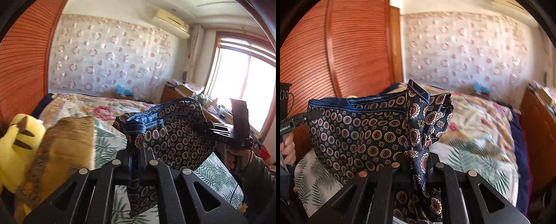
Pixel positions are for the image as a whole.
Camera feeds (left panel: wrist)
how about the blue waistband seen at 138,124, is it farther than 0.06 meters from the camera Yes
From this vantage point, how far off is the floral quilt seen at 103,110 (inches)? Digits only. 40.1
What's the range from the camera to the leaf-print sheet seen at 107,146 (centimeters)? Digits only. 31.5
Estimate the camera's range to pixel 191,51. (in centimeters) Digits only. 166.3
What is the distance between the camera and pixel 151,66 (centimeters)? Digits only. 188.0
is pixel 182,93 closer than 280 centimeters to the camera Yes
